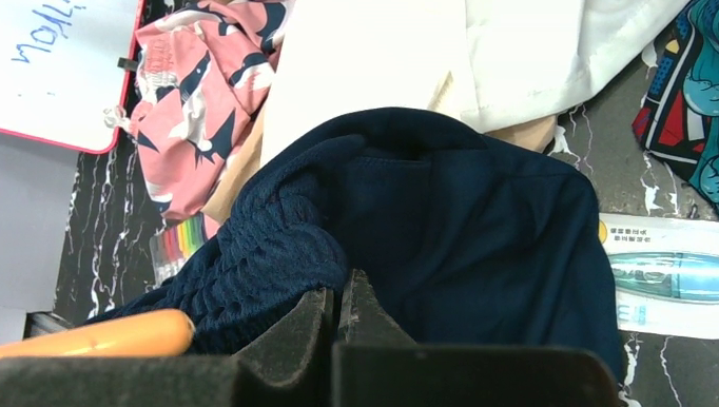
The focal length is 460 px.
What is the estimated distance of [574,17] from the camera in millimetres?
289

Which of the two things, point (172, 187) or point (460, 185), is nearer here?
point (460, 185)

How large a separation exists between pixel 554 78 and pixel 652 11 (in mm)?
75

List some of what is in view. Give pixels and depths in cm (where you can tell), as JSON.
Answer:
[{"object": "shorts", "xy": [447, 233]}, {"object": "packaged pen", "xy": [673, 278], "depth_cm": 27.2}]

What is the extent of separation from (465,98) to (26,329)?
785mm

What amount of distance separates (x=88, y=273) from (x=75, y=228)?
0.083 m

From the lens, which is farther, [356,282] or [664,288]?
[664,288]

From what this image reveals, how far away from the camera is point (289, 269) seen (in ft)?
0.466

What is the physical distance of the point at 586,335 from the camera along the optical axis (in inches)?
10.96

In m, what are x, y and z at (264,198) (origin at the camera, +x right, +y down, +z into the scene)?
(-0.033, -0.001, 0.161)

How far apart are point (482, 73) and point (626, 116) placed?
10.2 centimetres

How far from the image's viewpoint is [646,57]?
0.307m

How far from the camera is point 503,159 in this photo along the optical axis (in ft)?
1.012

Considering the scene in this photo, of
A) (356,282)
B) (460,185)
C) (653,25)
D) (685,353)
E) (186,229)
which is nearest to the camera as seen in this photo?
(356,282)

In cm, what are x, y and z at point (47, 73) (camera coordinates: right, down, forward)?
(-40.1, -16.7, 59.8)

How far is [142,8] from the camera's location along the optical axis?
0.624 metres

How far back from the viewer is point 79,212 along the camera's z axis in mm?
693

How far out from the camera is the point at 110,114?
0.522 m
